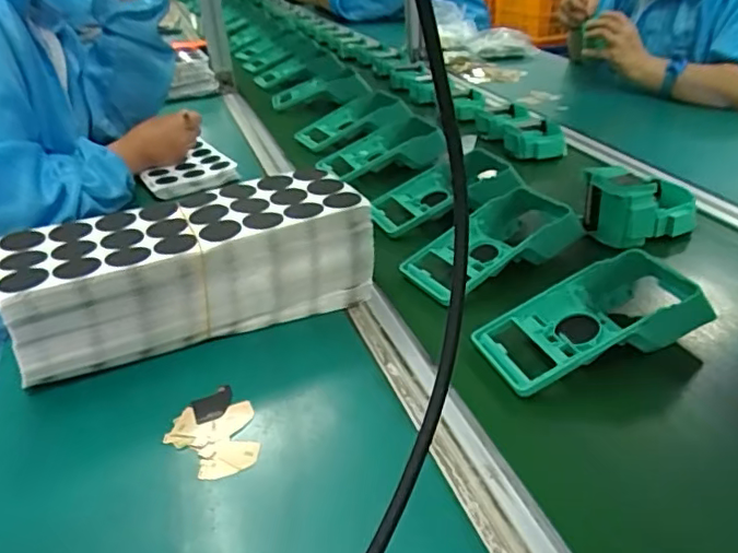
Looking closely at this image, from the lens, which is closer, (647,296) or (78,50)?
(647,296)

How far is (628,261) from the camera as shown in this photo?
0.537m

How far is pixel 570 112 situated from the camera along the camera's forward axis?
1.042m

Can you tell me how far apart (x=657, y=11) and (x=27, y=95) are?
105.4cm

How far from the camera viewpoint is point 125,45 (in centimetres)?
87.8

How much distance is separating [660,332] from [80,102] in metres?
0.834

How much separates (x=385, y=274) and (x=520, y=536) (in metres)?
0.337

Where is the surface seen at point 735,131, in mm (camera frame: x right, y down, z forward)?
(584, -231, 971)

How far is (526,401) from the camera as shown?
1.528 ft

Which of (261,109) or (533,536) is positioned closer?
(533,536)

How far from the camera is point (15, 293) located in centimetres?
44.5

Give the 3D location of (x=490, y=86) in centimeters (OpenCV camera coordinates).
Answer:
(24.2, -37.8, 121.8)

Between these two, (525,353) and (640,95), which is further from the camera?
(640,95)

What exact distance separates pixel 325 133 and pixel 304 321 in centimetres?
51.4

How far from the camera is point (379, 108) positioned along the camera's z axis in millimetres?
976

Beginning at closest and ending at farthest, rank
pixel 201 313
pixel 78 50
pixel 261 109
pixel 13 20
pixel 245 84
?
pixel 201 313 < pixel 13 20 < pixel 78 50 < pixel 261 109 < pixel 245 84

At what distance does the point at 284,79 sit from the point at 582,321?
1.005 metres

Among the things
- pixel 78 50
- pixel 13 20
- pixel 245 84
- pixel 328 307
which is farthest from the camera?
pixel 245 84

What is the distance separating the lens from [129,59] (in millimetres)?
891

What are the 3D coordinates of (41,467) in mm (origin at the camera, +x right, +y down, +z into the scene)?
(-253, 147, 475)

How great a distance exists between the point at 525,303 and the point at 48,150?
59.7 cm

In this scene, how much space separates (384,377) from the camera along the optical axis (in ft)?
1.622

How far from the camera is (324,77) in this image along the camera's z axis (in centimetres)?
124.8
